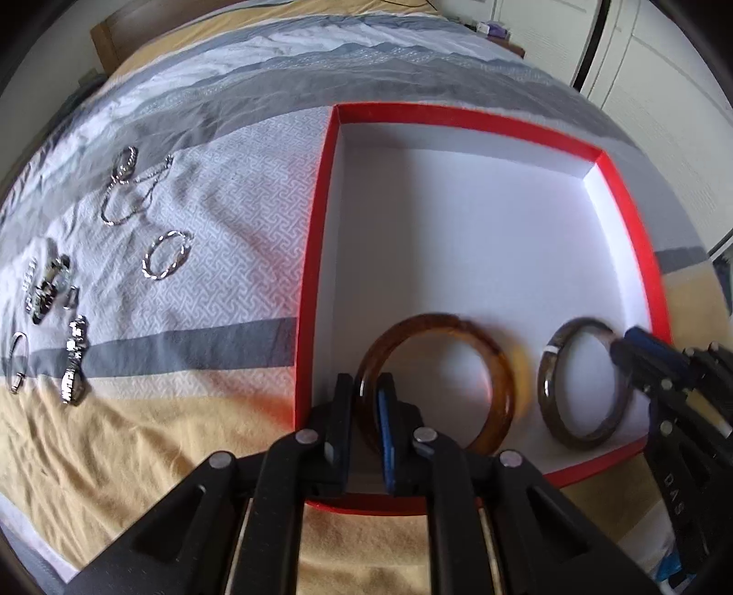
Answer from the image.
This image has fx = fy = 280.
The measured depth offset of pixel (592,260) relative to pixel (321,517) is 5 cm.
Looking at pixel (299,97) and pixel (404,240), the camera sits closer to pixel (404,240).
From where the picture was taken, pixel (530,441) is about 11 cm away.
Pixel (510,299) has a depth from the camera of 14 cm.
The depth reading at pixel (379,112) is 15 cm.
